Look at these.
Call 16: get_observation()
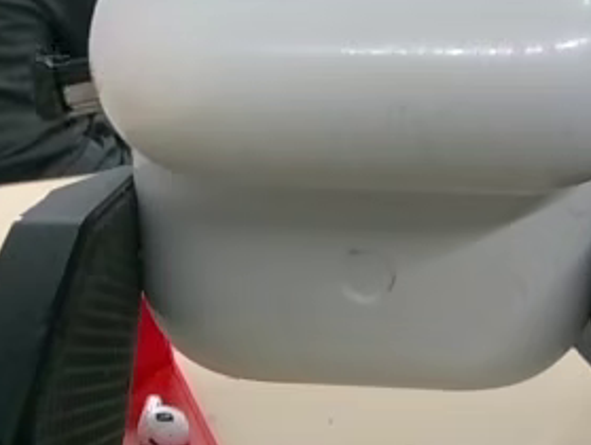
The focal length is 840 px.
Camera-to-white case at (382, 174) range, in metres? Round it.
Around 0.08 meters
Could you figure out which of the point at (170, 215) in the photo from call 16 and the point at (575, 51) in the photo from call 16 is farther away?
The point at (170, 215) in the photo from call 16
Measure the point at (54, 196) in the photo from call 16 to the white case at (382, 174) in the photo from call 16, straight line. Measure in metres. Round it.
Around 0.04 meters
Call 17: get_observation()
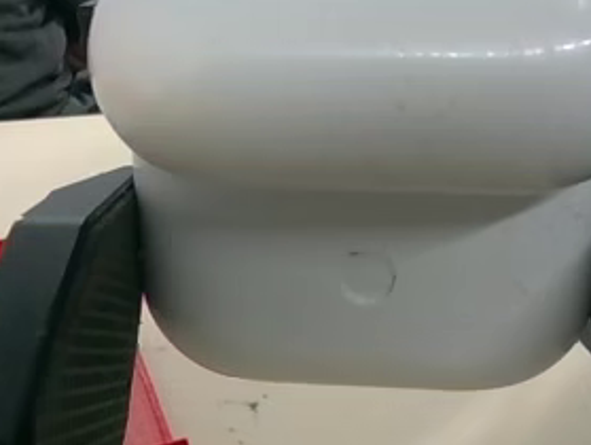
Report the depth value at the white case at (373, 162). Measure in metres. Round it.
Around 0.08 meters
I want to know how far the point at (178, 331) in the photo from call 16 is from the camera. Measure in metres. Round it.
Around 0.10 meters
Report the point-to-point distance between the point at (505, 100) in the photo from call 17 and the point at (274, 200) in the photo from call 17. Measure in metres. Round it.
Around 0.03 meters
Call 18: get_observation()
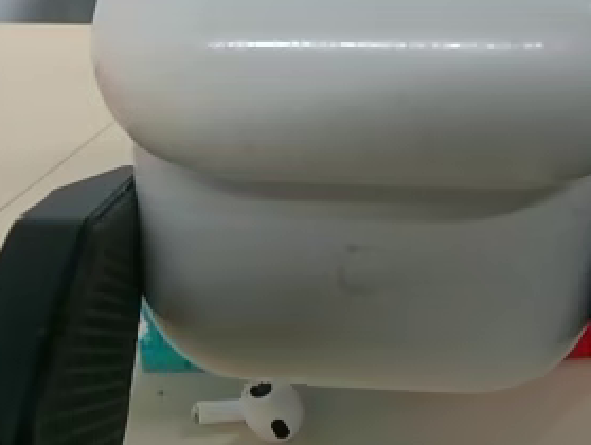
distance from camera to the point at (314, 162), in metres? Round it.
Around 0.08 meters
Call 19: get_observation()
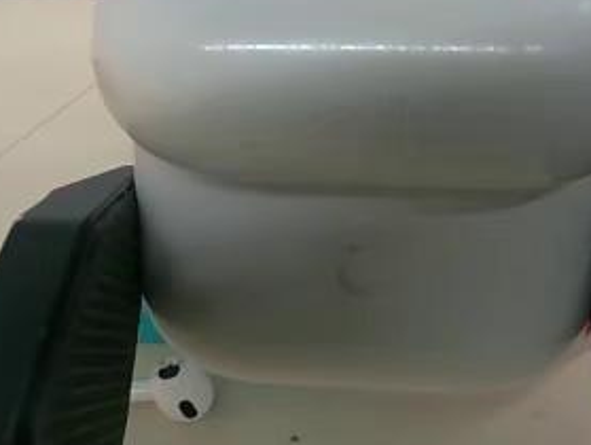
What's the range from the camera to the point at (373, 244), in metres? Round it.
Around 0.08 meters
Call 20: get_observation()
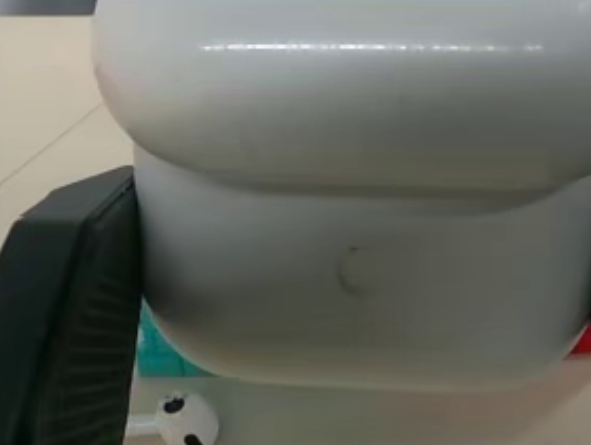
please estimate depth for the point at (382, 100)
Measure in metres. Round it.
Around 0.07 meters
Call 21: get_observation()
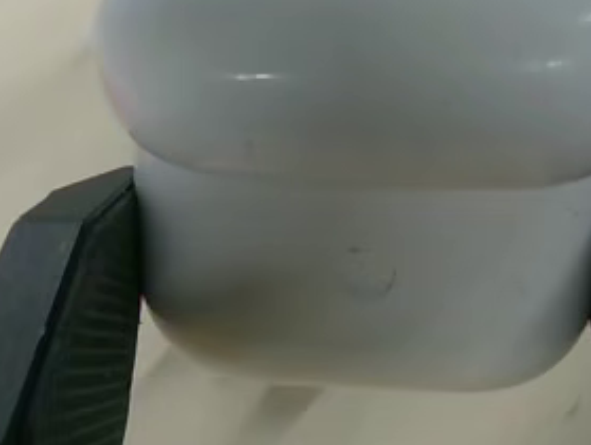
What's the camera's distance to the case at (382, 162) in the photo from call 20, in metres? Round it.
Around 0.08 meters
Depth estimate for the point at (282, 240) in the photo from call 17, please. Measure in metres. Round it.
Around 0.09 meters
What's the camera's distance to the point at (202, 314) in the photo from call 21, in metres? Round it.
Around 0.09 meters
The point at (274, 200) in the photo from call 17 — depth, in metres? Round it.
Around 0.09 meters
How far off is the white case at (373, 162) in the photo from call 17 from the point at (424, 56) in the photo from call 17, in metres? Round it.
Around 0.01 meters
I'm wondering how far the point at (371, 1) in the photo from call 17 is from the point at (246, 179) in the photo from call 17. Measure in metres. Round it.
Around 0.02 meters
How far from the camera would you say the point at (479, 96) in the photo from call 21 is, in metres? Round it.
Around 0.08 meters
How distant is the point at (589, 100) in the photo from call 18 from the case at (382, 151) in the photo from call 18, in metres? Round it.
Around 0.02 meters
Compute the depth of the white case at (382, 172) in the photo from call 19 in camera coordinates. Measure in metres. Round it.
Around 0.08 meters
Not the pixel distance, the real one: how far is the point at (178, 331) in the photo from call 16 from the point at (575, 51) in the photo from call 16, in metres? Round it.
Around 0.05 meters
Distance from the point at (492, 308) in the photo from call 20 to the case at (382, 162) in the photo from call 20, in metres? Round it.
Around 0.02 meters
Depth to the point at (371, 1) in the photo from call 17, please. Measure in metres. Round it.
Around 0.07 meters
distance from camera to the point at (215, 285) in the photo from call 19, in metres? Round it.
Around 0.09 meters
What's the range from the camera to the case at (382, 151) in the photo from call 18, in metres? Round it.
Around 0.07 meters
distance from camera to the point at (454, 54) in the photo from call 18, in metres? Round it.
Around 0.07 meters
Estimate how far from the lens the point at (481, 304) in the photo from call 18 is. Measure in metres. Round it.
Around 0.09 meters
